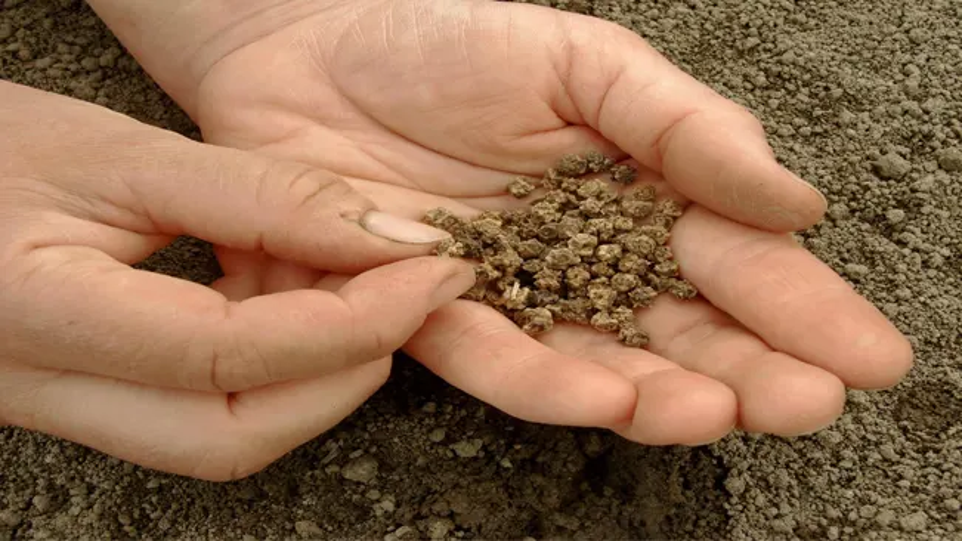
Question: Can you tell how far the pile of seed is from the camera in inches? No need to be exact.
Answer: 12 inches.

Question: Does pixel (661, 116) fall at a range of less than 8 inches from the camera?
Answer: No.

Question: Where along the depth axis is pixel (578, 293), counting from the camera in inches? No need to be exact.
Answer: 12 inches.

Question: Need depth of pixel (543, 396) from the camera. I need it in inches. No need to be exact.
Answer: 11 inches.

Question: Quick sanity check: pixel (186, 294) more than 20 inches out from the camera?
Answer: No.

Question: How far is the pile of seed @ (572, 250) away from pixel (186, 294) in inches? No need to be exact.
Answer: 3 inches.

